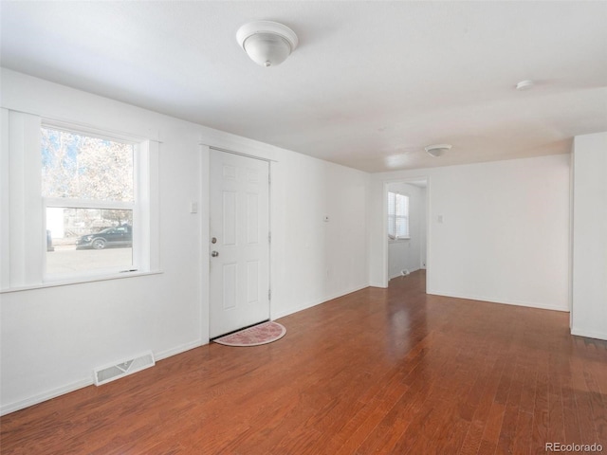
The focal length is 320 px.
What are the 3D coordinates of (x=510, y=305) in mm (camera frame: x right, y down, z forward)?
(3251, 1227, 4957)

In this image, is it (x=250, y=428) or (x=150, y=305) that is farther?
(x=150, y=305)

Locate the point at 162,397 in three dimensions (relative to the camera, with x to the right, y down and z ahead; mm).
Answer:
(-1070, 1293, 2400)

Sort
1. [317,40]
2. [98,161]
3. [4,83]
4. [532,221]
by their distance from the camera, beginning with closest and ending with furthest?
[317,40] < [4,83] < [98,161] < [532,221]

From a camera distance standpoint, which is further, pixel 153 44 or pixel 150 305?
pixel 150 305

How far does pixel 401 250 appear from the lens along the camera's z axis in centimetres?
802

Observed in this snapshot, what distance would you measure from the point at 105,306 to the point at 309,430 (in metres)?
1.96

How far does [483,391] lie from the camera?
247 cm

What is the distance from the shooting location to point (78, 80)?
92.0 inches

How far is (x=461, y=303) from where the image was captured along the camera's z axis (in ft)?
16.7

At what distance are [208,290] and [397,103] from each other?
2681 millimetres

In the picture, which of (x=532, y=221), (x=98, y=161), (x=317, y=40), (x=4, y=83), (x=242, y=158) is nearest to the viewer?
(x=317, y=40)

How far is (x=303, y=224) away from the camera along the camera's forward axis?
15.9 ft

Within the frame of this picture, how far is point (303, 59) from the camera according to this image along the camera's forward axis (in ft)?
6.58

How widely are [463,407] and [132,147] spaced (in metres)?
3.52

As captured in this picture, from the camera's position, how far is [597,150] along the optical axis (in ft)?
11.8

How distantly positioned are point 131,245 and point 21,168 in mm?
1029

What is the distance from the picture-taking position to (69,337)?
2.49m

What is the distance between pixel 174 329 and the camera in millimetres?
3188

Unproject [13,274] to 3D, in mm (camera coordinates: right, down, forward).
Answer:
(-2045, 331, 2230)

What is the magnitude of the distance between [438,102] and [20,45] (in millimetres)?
2950

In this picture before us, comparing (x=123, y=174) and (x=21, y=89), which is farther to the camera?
(x=123, y=174)

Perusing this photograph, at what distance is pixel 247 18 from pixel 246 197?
2477mm
